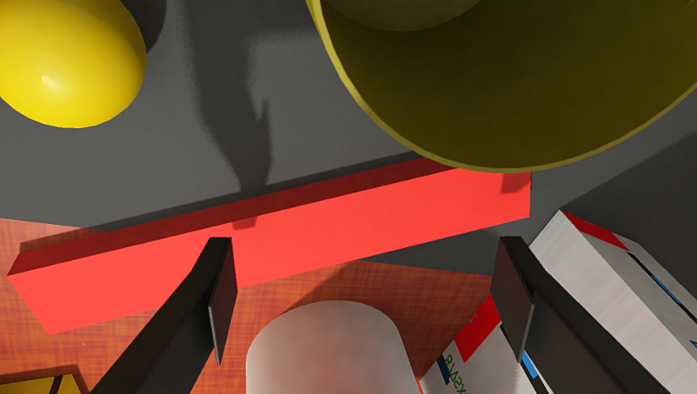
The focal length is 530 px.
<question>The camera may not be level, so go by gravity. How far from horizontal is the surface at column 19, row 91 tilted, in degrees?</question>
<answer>about 23 degrees</answer>
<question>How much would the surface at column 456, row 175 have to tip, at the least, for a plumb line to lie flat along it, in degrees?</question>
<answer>about 90 degrees</answer>
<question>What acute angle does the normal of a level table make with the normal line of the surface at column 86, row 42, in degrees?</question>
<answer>about 37 degrees</answer>
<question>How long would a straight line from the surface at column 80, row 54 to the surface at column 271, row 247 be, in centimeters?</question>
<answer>about 9.4 cm</answer>
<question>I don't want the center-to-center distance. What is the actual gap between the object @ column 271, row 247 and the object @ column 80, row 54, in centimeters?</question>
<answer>about 5.0 cm</answer>
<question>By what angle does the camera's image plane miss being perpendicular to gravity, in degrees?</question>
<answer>about 34 degrees</answer>
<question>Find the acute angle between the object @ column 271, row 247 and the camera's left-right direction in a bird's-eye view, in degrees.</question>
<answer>about 10 degrees</answer>
